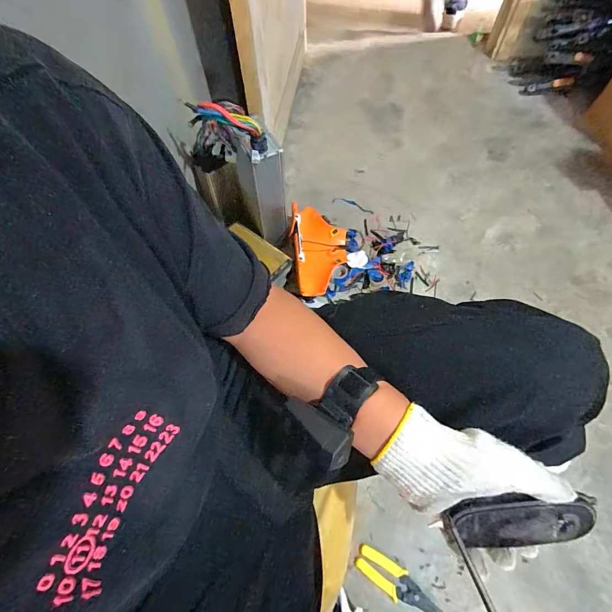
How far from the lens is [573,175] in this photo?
115.6 centimetres

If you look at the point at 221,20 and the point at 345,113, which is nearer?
the point at 221,20

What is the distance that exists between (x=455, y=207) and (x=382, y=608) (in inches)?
43.70

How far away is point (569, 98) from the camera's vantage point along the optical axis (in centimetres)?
123.8

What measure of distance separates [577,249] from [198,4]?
3.770ft

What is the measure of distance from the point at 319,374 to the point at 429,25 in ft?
6.63

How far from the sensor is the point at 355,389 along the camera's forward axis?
1.046 feet

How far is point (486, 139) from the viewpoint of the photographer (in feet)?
4.26

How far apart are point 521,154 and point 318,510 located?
4.513 ft

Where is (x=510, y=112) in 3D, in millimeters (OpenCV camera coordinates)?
(771, -729, 1288)

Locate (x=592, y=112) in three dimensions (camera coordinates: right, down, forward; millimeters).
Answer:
(1009, -681, 1203)

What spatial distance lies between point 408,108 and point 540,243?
856 millimetres

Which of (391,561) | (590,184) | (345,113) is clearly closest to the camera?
(391,561)

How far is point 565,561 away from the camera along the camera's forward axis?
66.0cm

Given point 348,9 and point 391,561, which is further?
point 348,9

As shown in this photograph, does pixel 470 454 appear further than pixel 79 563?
Yes

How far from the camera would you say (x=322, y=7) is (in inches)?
72.56

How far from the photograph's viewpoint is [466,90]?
4.506 ft

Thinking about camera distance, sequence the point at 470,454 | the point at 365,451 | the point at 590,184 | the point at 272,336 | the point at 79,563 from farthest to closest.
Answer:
the point at 590,184, the point at 272,336, the point at 365,451, the point at 470,454, the point at 79,563

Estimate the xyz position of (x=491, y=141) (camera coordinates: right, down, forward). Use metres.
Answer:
(0.698, -0.618, 1.288)

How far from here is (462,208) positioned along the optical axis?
3.825 ft

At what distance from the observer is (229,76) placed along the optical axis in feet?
2.88

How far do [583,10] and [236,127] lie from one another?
1.32 metres
